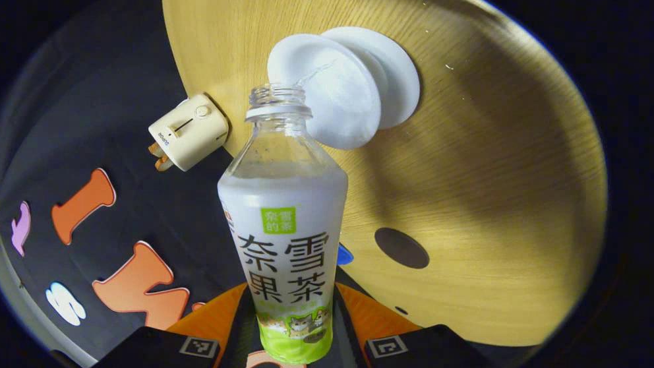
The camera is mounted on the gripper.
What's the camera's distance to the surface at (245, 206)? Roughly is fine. It's 7 centimetres away.
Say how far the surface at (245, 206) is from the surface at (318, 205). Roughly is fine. Straight line: 3 centimetres.
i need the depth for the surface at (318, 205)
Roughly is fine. The depth is 8 centimetres.
